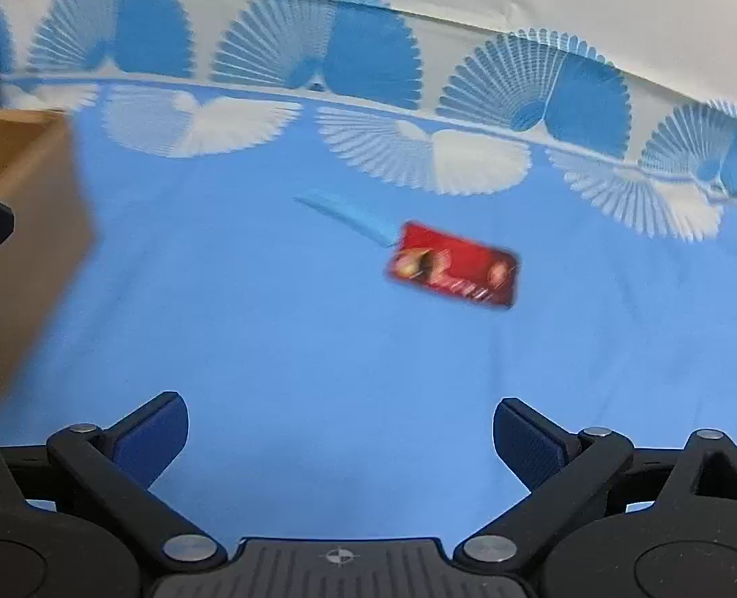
farther from lens, the spot at pixel (597, 384) or the spot at pixel (630, 174): The spot at pixel (630, 174).
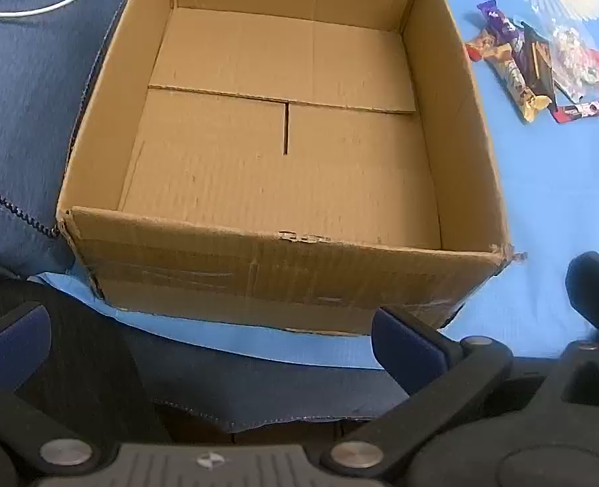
farther from lens, the spot at pixel (112, 237) or the spot at pixel (365, 181): The spot at pixel (365, 181).
